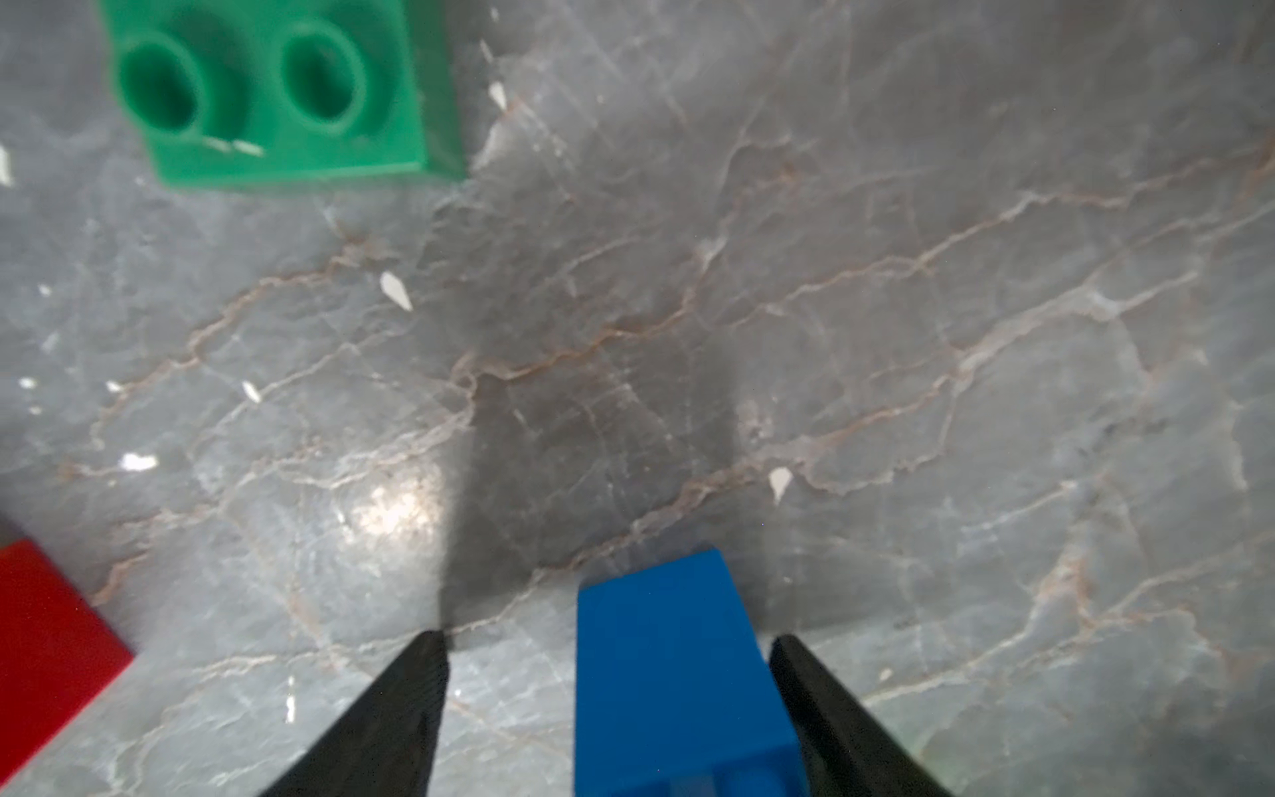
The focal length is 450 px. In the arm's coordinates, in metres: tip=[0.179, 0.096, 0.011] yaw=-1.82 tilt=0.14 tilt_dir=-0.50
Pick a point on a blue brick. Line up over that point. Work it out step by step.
Blue brick: at (670, 663)
Going straight down, the gripper lands at: (615, 630)
Offset right in the image ≈ 0.008 m
Offset up in the image ≈ 0.016 m, after correcting for the viewing angle (in raw pixels, the point is below the landing spot)
Image right, in the arm's axes = (cos(yaw), sin(yaw)) = (cos(-1.82), sin(-1.82)) = (-0.247, -0.969)
Image up, in the arm's axes = (-sin(yaw), cos(yaw)) = (0.969, -0.247)
Move = offset right × image right + offset up × image up = 0.008 × (-0.247, -0.969) + 0.016 × (0.969, -0.247) = (0.014, -0.012) m
Target = tip + move = (0.179, 0.096) + (0.014, -0.012) = (0.193, 0.084) m
Distance to move = √(0.014² + (-0.012)²) = 0.018 m
Lined up before the move (within 0.02 m)? 0.018 < 0.02, so yes
